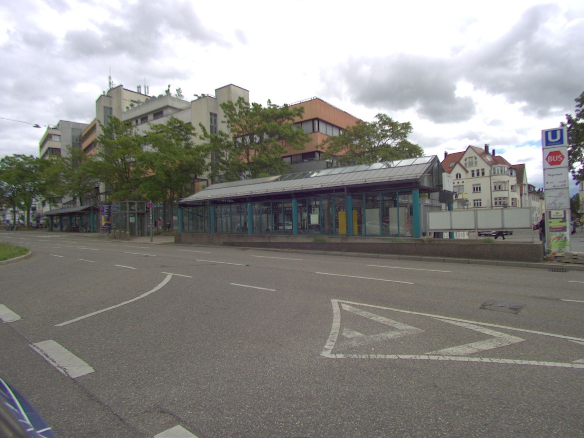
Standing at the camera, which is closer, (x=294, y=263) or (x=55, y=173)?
(x=294, y=263)

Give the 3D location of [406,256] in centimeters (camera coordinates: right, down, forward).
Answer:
(482, 151, 1516)

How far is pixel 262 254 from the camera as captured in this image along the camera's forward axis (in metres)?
16.2

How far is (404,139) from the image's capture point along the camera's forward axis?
29.7 meters

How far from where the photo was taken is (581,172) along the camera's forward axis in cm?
5250

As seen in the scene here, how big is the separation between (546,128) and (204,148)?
126ft

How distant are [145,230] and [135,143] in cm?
1030

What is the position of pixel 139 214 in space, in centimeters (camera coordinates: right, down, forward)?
(-1525, -42, 3701)

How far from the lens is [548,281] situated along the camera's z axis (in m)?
8.78

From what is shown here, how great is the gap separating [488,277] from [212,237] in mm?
18788

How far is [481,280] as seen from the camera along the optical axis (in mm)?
8907

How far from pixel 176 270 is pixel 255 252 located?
8123 millimetres

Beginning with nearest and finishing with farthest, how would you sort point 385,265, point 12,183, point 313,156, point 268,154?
1. point 385,265
2. point 268,154
3. point 313,156
4. point 12,183

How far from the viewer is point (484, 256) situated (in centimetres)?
1351

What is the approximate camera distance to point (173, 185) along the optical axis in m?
40.9

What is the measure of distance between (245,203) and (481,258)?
60.3ft

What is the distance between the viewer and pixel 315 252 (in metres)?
18.2

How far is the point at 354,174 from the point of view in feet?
67.8

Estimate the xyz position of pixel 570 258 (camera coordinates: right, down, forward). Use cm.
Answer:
(945, 131, 1209)

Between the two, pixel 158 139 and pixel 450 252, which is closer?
pixel 450 252

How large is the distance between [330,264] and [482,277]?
15.6 ft

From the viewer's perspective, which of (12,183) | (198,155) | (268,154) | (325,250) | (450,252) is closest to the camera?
(450,252)
